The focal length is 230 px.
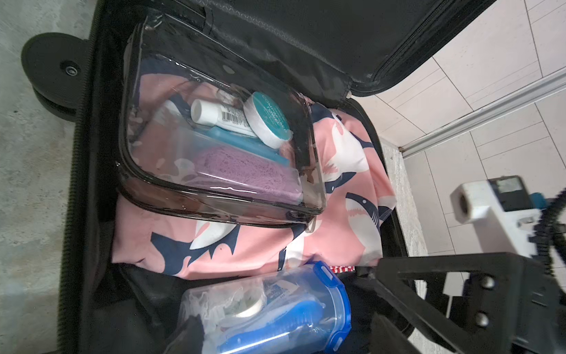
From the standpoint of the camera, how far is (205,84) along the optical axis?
232mm

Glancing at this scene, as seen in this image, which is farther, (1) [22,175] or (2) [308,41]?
(2) [308,41]

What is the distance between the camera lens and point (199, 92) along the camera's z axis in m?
0.222

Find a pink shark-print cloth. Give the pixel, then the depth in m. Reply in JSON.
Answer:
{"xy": [260, 255], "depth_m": 0.211}

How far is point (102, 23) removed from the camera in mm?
175

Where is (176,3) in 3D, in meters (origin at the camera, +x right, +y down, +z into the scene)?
(-0.099, -0.151, 0.229)

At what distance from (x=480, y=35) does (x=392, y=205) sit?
391 mm

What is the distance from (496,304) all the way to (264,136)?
0.215 meters

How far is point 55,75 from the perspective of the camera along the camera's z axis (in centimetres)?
19.4

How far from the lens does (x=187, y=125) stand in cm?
19.1

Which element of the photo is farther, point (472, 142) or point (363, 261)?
point (472, 142)

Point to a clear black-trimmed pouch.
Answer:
(217, 147)

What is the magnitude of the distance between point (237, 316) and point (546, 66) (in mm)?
755

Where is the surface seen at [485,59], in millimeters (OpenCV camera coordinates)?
(418, -225, 484)

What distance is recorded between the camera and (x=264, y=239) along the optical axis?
21.6 cm

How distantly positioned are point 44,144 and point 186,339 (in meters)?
0.233

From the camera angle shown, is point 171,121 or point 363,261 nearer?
point 171,121

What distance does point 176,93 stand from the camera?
0.207 m

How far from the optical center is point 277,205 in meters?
0.200
